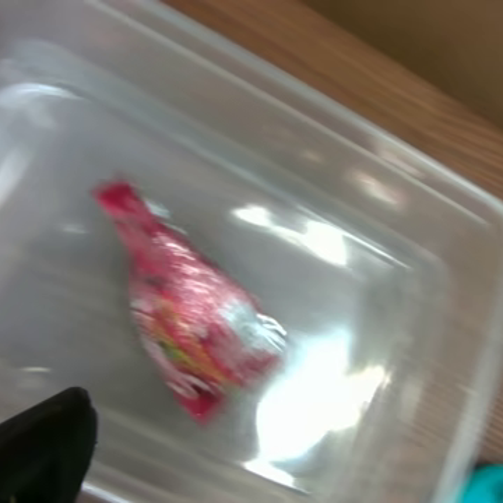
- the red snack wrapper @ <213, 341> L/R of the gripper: Left
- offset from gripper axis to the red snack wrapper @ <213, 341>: Left by 5 centimetres and down by 8 centimetres
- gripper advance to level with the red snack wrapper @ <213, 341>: 13 centimetres
